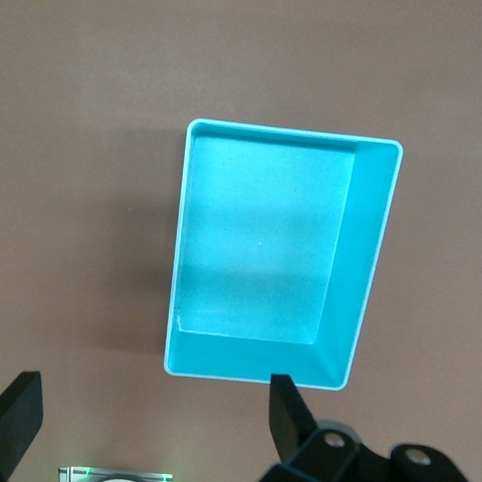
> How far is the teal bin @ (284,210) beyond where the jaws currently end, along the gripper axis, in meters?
0.392 m.
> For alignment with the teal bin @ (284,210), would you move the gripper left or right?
Right.
